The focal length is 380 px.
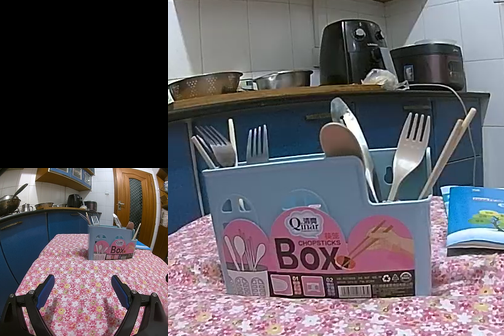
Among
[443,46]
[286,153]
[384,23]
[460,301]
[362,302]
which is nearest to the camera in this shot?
[460,301]

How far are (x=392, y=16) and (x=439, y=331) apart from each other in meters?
1.857

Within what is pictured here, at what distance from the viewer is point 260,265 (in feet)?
1.002

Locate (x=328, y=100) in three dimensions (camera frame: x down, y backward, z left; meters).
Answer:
(-0.175, -0.973, 0.021)

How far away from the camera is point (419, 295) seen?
279 mm

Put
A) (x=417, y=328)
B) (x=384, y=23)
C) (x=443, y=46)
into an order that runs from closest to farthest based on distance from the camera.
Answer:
1. (x=417, y=328)
2. (x=443, y=46)
3. (x=384, y=23)

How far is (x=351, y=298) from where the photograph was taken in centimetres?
28.6

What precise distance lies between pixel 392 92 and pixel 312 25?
65.7 cm

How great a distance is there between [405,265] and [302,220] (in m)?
0.086

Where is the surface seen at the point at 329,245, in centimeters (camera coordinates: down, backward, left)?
(5.9, -28.2, 0.5)

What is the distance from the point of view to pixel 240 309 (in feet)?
0.923

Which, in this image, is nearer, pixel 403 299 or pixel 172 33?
pixel 403 299

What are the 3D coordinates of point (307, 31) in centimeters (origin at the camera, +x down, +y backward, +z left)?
(-59.4, -155.4, 13.1)

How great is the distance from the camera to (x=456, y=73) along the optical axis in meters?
1.488

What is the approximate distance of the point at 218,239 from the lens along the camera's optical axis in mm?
321

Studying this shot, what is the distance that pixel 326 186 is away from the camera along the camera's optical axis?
0.279m

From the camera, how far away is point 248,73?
4.533ft

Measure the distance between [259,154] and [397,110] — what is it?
34.02 inches

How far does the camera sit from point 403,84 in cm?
117.2

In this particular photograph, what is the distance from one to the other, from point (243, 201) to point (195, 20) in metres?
1.162

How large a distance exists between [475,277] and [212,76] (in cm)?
85.7

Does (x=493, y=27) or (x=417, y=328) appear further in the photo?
(x=493, y=27)
